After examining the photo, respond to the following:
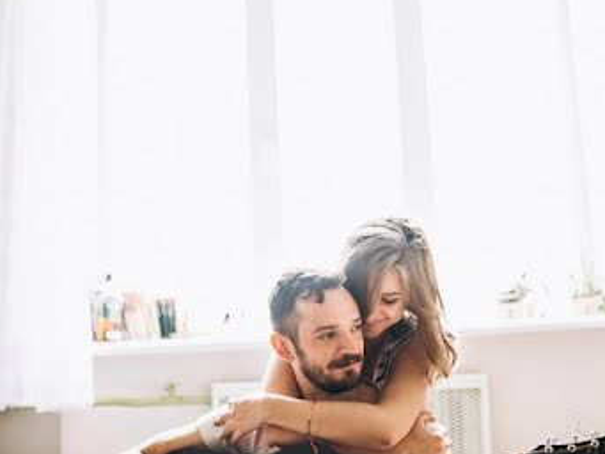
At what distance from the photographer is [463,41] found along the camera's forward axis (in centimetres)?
347

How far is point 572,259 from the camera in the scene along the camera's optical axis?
3.34 meters

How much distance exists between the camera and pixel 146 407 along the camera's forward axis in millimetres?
2991

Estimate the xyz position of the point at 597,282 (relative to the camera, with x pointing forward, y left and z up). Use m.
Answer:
(3.18, -1.02, -0.19)

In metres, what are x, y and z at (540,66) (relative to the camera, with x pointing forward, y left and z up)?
(3.46, -0.91, 0.61)

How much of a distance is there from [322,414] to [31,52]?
174cm

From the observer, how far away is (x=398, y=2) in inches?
137

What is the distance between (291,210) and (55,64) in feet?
3.17

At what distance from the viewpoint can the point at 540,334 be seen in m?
3.01

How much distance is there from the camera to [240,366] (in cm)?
301

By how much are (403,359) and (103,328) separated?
1.54m

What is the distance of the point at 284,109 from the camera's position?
3.44 m

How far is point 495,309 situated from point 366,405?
5.02 feet

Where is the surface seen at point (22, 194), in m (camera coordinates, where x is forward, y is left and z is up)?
(2.88, 0.86, 0.10)

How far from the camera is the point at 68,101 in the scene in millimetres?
2977

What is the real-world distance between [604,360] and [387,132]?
43.8 inches

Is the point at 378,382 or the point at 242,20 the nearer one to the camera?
the point at 378,382

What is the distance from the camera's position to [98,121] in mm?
3310

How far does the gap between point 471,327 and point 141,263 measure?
3.96 feet
